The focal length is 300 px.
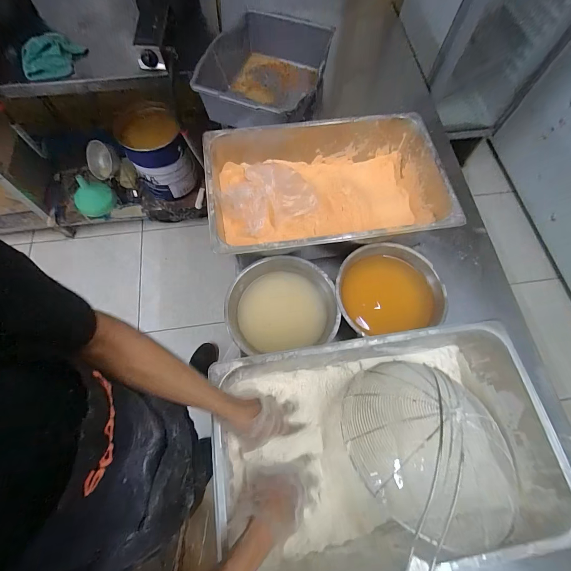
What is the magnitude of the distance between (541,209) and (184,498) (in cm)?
239.9

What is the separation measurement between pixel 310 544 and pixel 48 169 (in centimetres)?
200.1

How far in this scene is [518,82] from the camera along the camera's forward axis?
1.547 metres

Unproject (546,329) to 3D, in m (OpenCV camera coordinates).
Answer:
(1.602, 0.268, 1.857)

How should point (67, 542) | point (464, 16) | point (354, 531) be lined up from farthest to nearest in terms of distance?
point (464, 16) → point (354, 531) → point (67, 542)

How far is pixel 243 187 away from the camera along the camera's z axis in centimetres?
72.6

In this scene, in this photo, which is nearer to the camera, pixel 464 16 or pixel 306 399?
pixel 306 399

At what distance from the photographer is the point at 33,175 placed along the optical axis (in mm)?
1581

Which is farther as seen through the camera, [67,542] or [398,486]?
[398,486]

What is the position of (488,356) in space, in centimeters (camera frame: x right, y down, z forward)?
(38.2, 13.3, 56.8)

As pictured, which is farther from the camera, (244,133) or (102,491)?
(244,133)

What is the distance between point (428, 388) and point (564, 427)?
0.367m

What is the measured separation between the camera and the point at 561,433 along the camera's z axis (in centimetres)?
62.7

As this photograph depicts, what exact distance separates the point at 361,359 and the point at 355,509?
10.34 inches

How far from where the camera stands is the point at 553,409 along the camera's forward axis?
63.8 cm

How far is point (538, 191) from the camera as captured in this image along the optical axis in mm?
1888

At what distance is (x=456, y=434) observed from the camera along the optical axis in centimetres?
46.6

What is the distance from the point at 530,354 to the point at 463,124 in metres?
1.602

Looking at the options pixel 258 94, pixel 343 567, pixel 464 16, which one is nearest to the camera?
pixel 343 567

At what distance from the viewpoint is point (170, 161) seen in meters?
1.405

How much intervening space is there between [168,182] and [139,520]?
144.8cm

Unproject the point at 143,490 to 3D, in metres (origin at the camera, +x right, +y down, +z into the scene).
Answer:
(-0.196, 0.284, 0.418)

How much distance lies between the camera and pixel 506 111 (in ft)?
5.486
